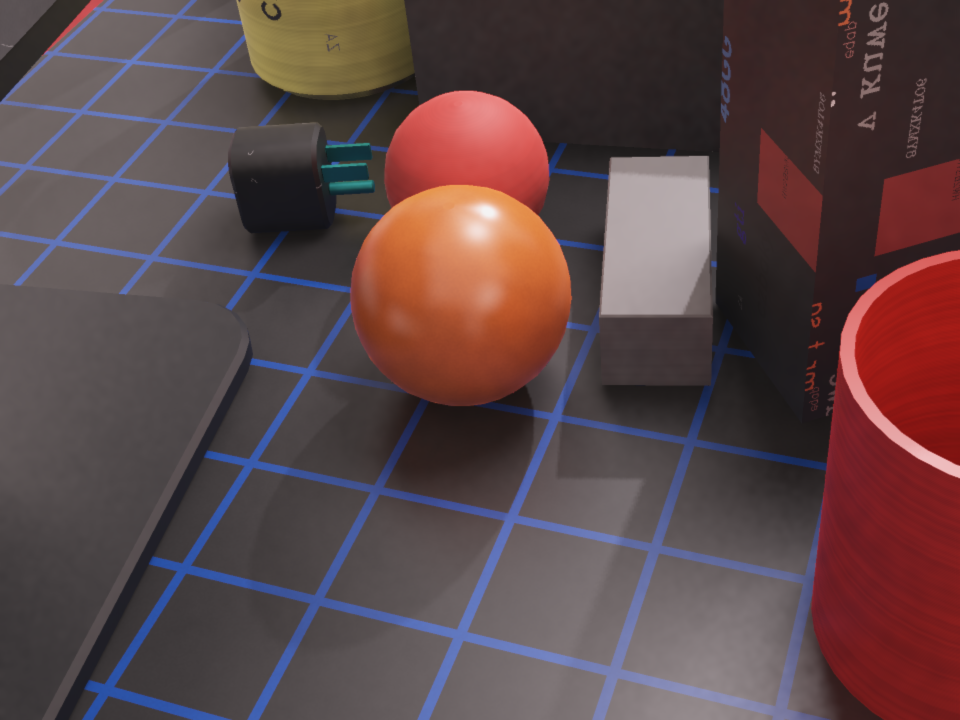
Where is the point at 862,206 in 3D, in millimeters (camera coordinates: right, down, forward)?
(100, -40, 351)

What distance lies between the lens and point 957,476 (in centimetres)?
26.3

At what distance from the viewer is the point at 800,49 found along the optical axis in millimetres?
334

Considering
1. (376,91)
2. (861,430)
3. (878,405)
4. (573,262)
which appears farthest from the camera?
(376,91)

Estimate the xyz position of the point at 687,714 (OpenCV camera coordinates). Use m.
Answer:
(0.051, 0.087, 0.332)

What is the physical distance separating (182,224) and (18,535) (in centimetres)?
16.1

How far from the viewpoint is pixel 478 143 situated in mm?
437

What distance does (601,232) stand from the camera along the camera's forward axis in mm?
479

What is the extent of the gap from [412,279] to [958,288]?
145 millimetres

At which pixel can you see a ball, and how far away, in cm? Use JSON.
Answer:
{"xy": [467, 150], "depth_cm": 43.6}

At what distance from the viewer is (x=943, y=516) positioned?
27.2 centimetres

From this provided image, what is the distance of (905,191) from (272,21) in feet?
0.936

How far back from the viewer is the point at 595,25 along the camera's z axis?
486 millimetres

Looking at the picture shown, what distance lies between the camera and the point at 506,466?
400mm

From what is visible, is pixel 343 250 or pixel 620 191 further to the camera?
pixel 343 250

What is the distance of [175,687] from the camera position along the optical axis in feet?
1.157

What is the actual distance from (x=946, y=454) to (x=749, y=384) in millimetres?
74

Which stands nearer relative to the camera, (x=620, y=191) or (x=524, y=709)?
(x=524, y=709)
